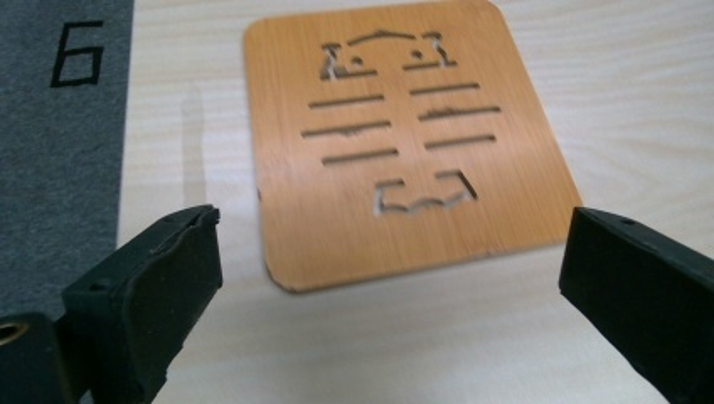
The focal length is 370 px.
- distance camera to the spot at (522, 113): 18 centimeters
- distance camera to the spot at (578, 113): 18 centimeters
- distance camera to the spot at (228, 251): 15 centimeters
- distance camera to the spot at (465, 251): 16 centimeters
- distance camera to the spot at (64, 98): 87 centimeters
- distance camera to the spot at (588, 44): 20 centimeters
